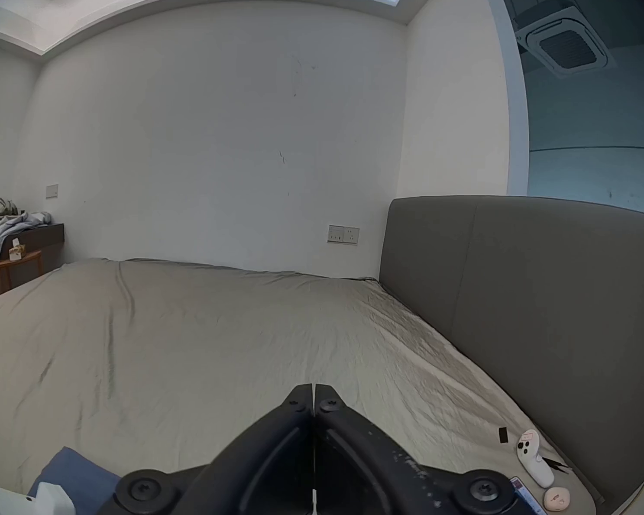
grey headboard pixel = (532, 306)
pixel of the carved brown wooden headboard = Not found.
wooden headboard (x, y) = Not in this picture.
